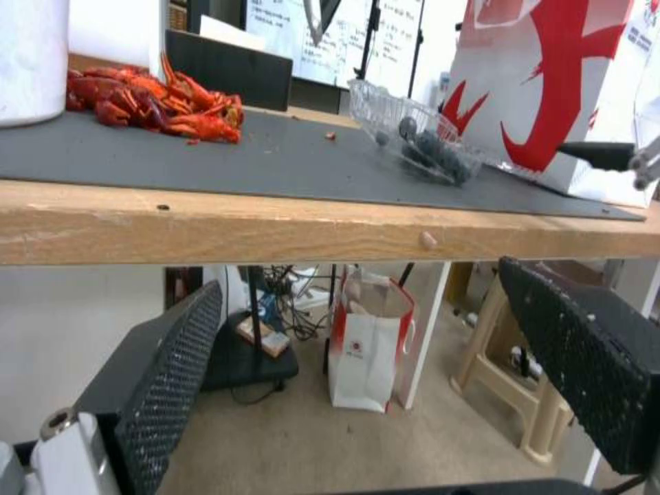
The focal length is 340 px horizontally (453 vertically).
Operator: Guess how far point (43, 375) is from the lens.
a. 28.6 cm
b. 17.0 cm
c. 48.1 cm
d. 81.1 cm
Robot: d
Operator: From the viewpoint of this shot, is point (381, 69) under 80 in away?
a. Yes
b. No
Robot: b
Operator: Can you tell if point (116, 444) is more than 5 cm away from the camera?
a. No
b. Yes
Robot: b
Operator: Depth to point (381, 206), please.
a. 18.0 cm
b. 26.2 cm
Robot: b
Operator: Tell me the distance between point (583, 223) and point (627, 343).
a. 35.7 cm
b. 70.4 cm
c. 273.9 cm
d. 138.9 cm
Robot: a
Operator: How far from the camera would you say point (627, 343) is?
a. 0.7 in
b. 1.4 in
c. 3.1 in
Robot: c
